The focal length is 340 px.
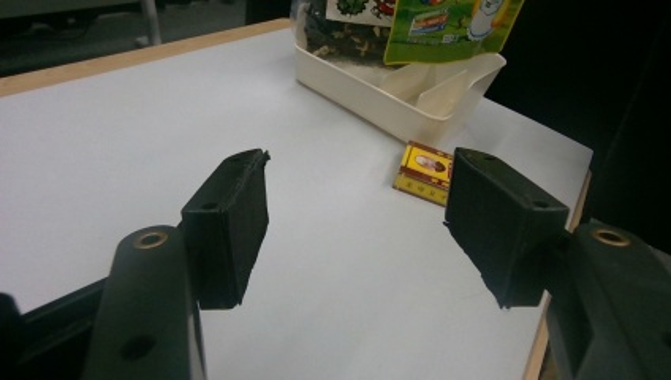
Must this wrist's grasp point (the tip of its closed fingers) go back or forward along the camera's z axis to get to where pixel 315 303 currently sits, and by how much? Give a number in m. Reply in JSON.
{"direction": "forward", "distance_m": 0.136}

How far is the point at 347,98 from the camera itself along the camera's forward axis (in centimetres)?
41.7

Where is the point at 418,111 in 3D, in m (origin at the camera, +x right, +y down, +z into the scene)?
(0.087, -0.083, 0.362)

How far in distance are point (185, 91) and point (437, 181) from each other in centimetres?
30.3

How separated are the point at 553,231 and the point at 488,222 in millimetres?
16

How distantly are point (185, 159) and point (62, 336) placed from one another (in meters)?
0.281

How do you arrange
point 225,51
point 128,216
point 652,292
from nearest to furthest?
point 652,292 → point 128,216 → point 225,51

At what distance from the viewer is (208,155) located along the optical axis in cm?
33.1

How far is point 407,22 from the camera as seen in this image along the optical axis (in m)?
0.346

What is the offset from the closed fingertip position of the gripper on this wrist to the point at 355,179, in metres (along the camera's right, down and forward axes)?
(0.015, -0.006, 0.239)

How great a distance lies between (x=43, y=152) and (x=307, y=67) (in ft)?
0.930

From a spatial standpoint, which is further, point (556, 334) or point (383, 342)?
point (383, 342)

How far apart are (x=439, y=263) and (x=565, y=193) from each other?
0.715 feet

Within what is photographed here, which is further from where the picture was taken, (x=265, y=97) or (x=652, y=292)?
(x=265, y=97)

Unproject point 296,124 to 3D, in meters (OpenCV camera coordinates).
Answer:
(-0.045, -0.076, 0.396)

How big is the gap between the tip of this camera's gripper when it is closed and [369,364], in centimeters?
16.3

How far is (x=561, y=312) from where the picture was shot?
0.236ft

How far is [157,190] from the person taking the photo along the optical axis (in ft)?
0.948

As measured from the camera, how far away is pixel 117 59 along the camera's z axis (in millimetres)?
450

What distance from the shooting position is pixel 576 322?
6.6 centimetres

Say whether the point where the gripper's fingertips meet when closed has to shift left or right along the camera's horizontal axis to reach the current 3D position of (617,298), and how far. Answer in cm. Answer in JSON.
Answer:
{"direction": "right", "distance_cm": 4.2}

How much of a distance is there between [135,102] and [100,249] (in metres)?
0.194

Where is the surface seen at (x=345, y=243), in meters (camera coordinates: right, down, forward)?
(0.008, 0.044, 0.287)

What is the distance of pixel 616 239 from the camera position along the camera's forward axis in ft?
0.233

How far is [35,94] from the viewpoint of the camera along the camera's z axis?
347mm

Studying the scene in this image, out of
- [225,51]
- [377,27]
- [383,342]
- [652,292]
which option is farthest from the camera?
[225,51]
